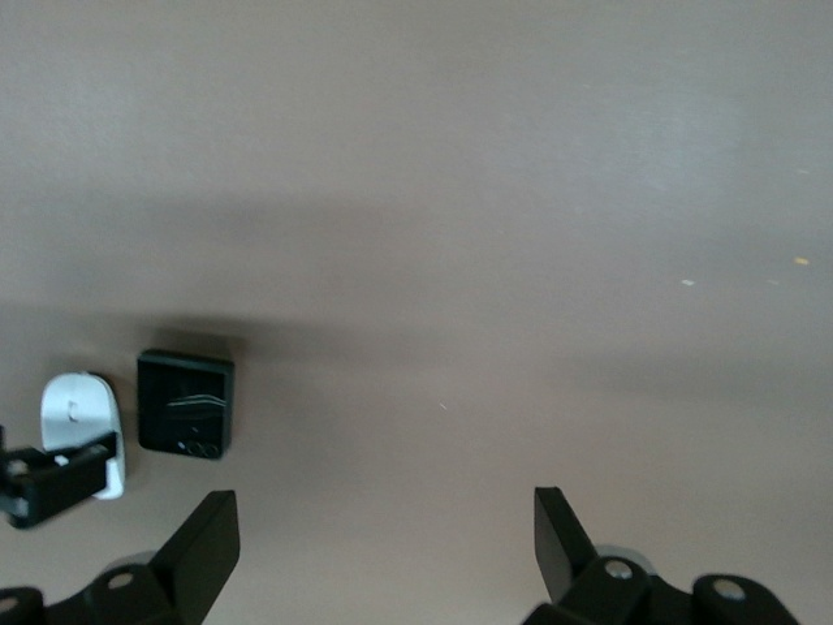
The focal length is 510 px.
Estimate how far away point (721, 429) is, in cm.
40.1
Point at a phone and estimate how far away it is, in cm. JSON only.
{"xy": [186, 401], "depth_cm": 39.4}
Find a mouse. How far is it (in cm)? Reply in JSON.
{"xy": [82, 421], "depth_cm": 39.4}
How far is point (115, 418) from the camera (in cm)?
40.2
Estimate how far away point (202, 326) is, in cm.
39.6
